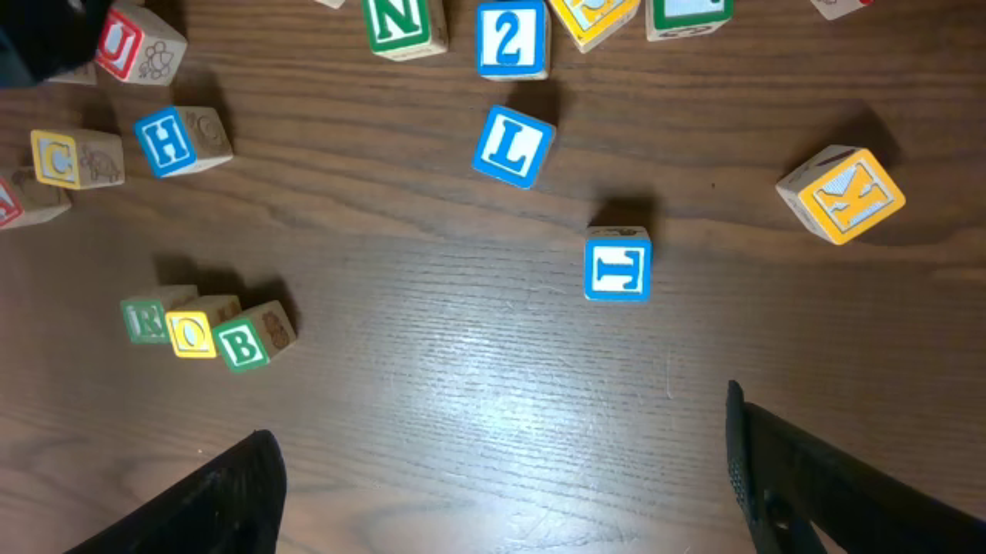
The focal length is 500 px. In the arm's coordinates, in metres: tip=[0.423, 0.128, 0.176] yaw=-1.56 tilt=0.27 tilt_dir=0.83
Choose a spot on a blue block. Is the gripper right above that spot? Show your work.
Blue block: at (515, 140)
Where the gripper would land: (557, 258)
Offset right in the picture: about -0.019 m
Offset up in the picture: about 0.060 m
Picture right, in the arm's axes = (cos(yaw), sin(yaw)) = (cos(-1.56), sin(-1.56)) = (0.011, -1.000)
Picture up, in the arm's axes = (-sin(yaw), cos(yaw)) = (1.000, 0.011)
Move = offset right * picture right + offset up * picture up = -0.019 * (0.011, -1.000) + 0.060 * (1.000, 0.011) = (0.060, 0.020) m
Target = tip + move = (0.423, 0.128) + (0.060, 0.020) = (0.483, 0.148) m
Length of the move = sqrt(0.060^2 + 0.020^2) = 0.063 m
Lined up (within 0.02 m)? 0.063 >= 0.02, so no
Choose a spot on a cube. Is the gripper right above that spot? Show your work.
Cube: at (840, 193)
Where the gripper would land: (557, 258)
Offset right in the picture: about 0.117 m
Offset up in the picture: about 0.040 m
Picture right, in the arm's axes = (cos(yaw), sin(yaw)) = (cos(-1.56), sin(-1.56)) = (0.011, -1.000)
Picture up, in the arm's axes = (-sin(yaw), cos(yaw)) = (1.000, 0.011)
Move = offset right * picture right + offset up * picture up = 0.117 * (0.011, -1.000) + 0.040 * (1.000, 0.011) = (0.041, -0.117) m
Target = tip + move = (0.423, 0.128) + (0.041, -0.117) = (0.464, 0.011) m
Length of the move = sqrt(0.041^2 + (-0.117)^2) = 0.124 m
Lined up (within 0.02 m)? 0.124 >= 0.02, so no
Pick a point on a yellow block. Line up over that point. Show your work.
Yellow block: at (53, 146)
Where the gripper would land: (557, 258)
Offset right in the picture: about -0.281 m
Offset up in the picture: about 0.058 m
Picture right, in the arm's axes = (cos(yaw), sin(yaw)) = (cos(-1.56), sin(-1.56)) = (0.011, -1.000)
Picture up, in the arm's axes = (-sin(yaw), cos(yaw)) = (1.000, 0.011)
Move = offset right * picture right + offset up * picture up = -0.281 * (0.011, -1.000) + 0.058 * (1.000, 0.011) = (0.055, 0.282) m
Target = tip + move = (0.423, 0.128) + (0.055, 0.282) = (0.478, 0.410) m
Length of the move = sqrt(0.055^2 + 0.282^2) = 0.287 m
Lined up already (within 0.02 m)? 0.287 >= 0.02, so no
